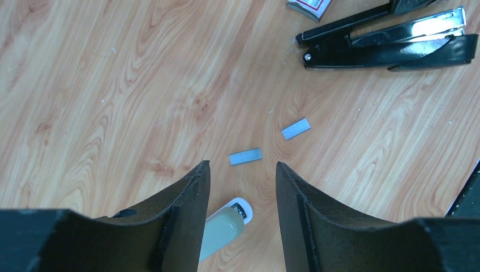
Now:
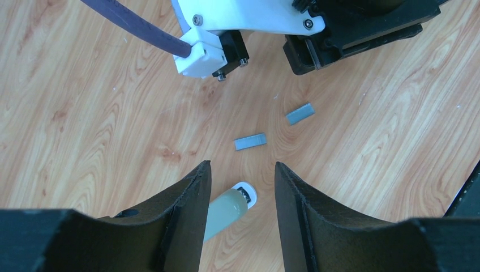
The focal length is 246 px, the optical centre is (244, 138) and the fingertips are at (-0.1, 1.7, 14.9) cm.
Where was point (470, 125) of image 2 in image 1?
[461, 141]
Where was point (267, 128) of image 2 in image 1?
[263, 143]
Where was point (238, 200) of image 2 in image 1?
[234, 219]
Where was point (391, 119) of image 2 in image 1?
[386, 134]
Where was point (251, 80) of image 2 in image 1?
[246, 94]
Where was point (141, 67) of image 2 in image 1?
[131, 78]
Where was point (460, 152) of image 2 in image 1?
[452, 168]
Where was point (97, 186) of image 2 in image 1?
[85, 202]
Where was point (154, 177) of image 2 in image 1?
[146, 192]
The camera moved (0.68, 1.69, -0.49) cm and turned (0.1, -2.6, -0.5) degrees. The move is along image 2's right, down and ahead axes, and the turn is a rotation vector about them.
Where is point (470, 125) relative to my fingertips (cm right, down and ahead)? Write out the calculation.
Match in image 1: (461, 141)
Lens distortion: small
Corrected for the turn = (461, 141) rotated by (-0.1, 2.6, 0.5) degrees = (482, 144)
Parallax in y = 144 - 125 = 19 px
Pixels from centre = 144 - 138 = 6 px
Depth = (focal length * move down - pixels from centre * move ahead) / parallax = (246 * 1.69 - 6 * (-0.49)) / 19 = (415.74 - (-2.94)) / 19 = 418.68 / 19 = 22.0 cm
Right of the camera ≈ 20.5 cm
Down from the camera ≈ -1.2 cm
From the fingertips = (right, down, depth) - fingertips = (20.5, -1.2, 22.0) - (-0.1, 1.7, 14.9) = (20.6, -2.9, 7.1) cm
If I closed now, would that point be between the fingertips? no
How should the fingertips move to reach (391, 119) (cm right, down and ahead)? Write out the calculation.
Match in image 1: (386, 134)
Lens distortion: small
Corrected for the turn = (386, 134) rotated by (-0.1, 2.6, 0.5) degrees = (401, 136)
Parallax in y = 136 - 119 = 17 px
Pixels from centre = 136 - 138 = -2 px
Depth = (focal length * move down - pixels from centre * move ahead) / parallax = (246 * 1.69 - (-2) * (-0.49)) / 17 = (415.74 - 0.98) / 17 = 414.76 / 17 = 24.4 cm
Right of the camera ≈ 14.8 cm
Down from the camera ≈ -1.9 cm
From the fingertips = (right, down, depth) - fingertips = (14.8, -1.9, 24.4) - (-0.1, 1.7, 14.9) = (14.9, -3.6, 9.5) cm
If I closed now, would that point be between the fingertips? no
